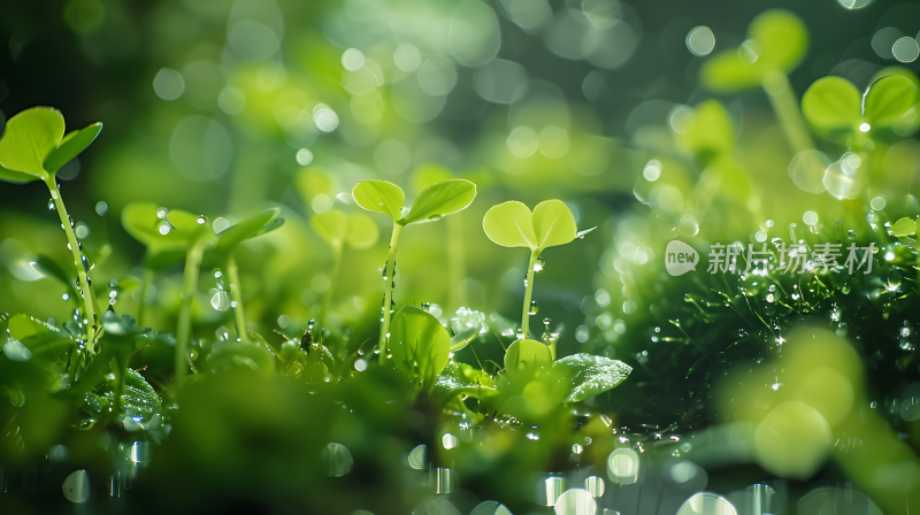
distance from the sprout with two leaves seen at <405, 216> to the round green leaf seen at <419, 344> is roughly 2.0cm
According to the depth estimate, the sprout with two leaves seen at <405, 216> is 9.2cm from the camera.
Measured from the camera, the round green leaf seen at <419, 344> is 8.8cm away.
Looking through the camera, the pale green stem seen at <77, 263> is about 9.5cm away.
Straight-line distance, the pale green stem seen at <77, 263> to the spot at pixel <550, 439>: 8.0cm.
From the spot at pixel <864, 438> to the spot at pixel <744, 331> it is 2.2cm.
